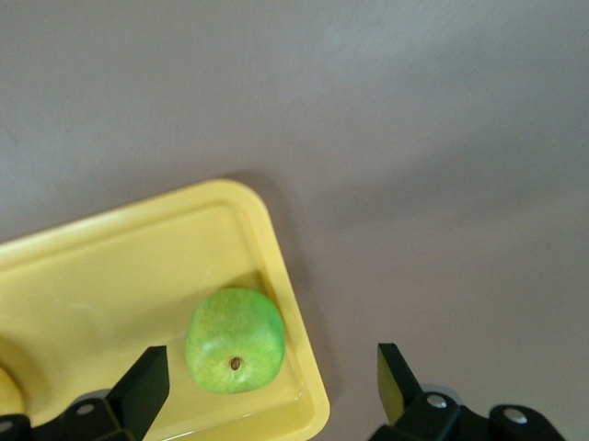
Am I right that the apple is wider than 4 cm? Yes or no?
Yes

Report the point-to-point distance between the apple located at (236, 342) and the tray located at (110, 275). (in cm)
12.8 cm

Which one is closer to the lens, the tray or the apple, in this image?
The apple

